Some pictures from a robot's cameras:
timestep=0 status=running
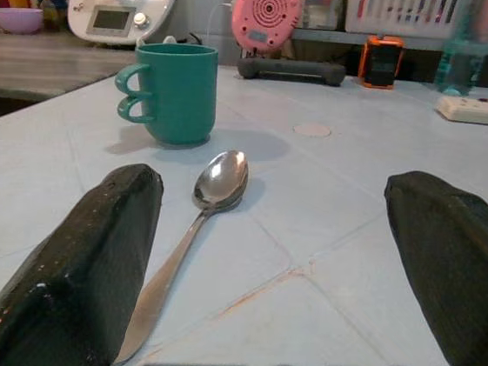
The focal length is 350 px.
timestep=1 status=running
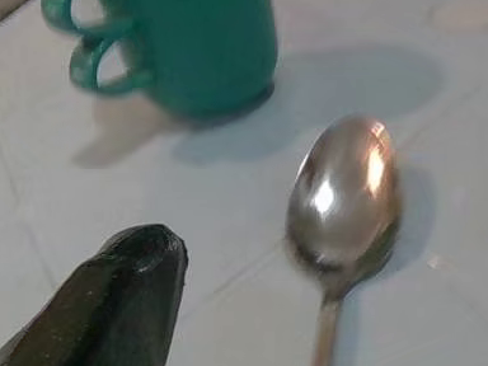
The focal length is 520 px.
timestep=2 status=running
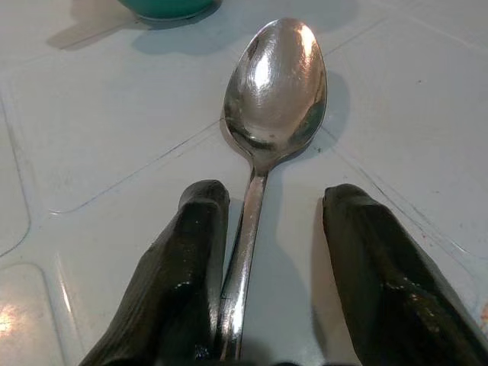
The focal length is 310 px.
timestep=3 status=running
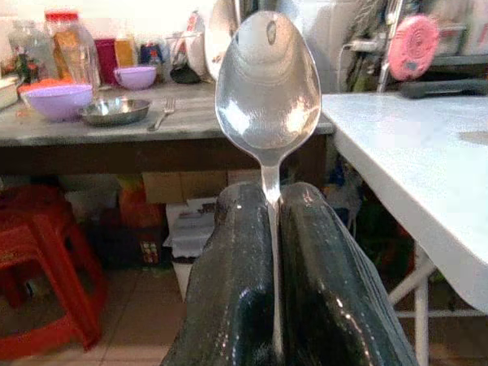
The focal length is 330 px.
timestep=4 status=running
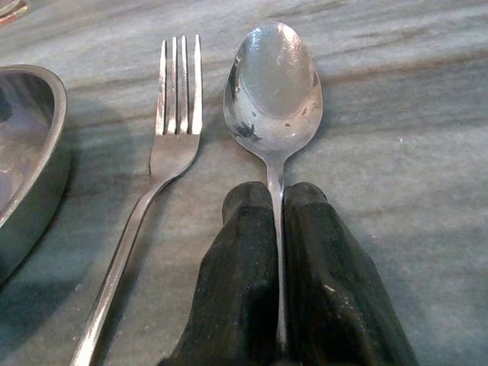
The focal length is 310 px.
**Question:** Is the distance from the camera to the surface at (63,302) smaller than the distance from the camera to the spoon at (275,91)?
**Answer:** Yes

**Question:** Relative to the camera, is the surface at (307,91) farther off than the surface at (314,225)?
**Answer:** Yes

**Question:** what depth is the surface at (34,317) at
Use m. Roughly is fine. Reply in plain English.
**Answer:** Depth: 0.10 m.

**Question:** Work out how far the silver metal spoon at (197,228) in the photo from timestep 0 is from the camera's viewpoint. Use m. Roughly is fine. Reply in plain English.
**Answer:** The camera is 0.24 m from the silver metal spoon at (197,228) in the photo from timestep 0.

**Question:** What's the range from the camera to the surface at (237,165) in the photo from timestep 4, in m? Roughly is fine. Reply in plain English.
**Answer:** The depth is 0.12 m.

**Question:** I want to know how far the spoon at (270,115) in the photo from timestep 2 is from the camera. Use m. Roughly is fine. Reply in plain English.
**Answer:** It's roughly 0.12 m from the lens.

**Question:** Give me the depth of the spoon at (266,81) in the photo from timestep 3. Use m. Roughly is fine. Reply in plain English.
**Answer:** Its depth is about 0.12 m.

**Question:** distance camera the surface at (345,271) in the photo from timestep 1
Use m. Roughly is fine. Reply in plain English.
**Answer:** Depth: 0.16 m.

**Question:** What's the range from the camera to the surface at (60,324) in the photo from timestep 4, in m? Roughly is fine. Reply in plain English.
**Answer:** Depth: 0.09 m.

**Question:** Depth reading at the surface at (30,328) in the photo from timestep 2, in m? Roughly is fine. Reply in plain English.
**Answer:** Estimated at 0.09 m.

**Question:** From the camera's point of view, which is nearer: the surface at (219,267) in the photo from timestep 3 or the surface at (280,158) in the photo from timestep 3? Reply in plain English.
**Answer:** I'd say the surface at (219,267) in the photo from timestep 3.

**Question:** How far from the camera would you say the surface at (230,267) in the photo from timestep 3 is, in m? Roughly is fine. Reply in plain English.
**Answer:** It's roughly 0.06 m from the lens.

